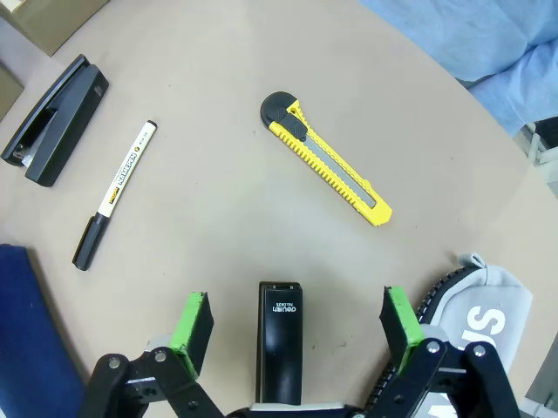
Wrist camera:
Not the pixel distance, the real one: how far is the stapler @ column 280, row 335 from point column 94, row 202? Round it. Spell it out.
Nineteen centimetres
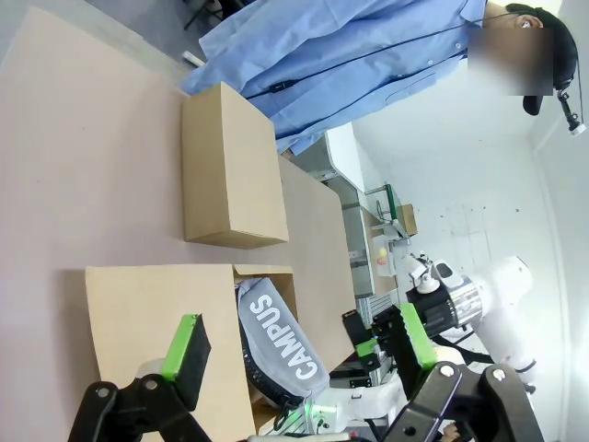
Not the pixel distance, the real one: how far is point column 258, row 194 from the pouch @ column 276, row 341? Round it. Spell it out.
Twenty-three centimetres
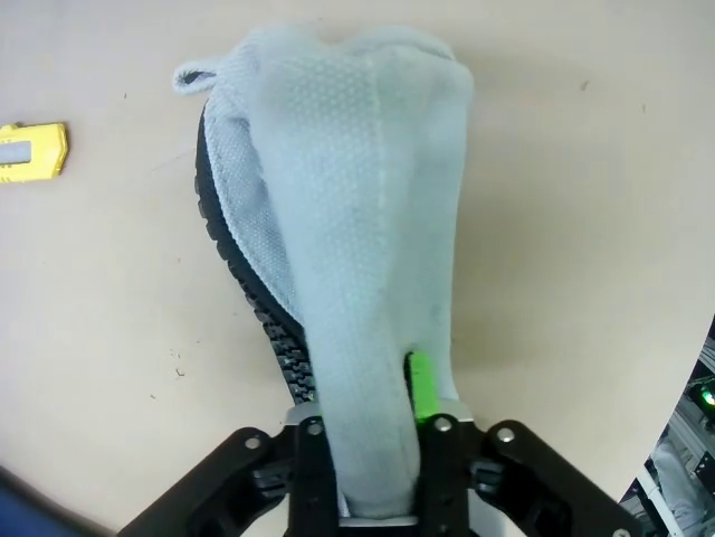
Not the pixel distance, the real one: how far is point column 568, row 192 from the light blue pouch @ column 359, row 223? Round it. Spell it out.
Eleven centimetres
